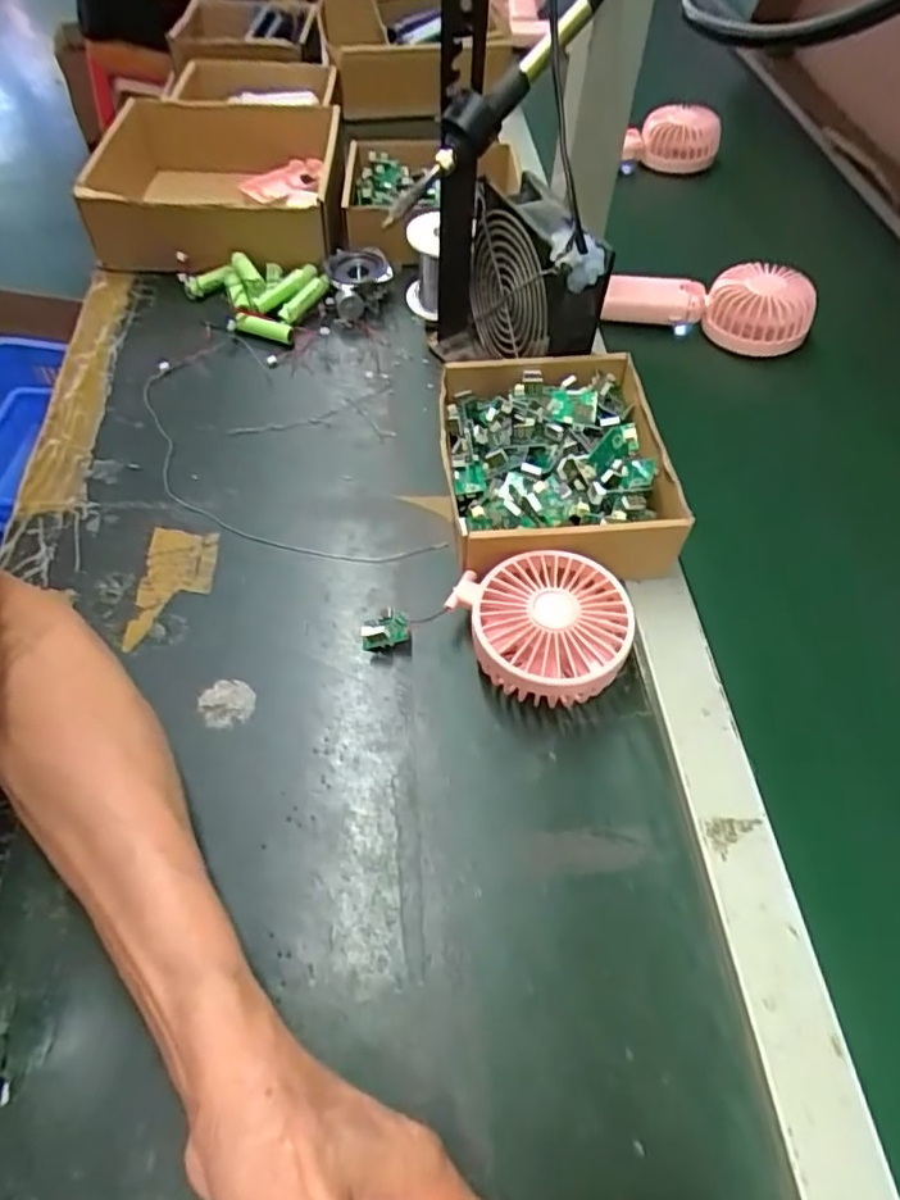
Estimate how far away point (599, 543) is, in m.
0.453
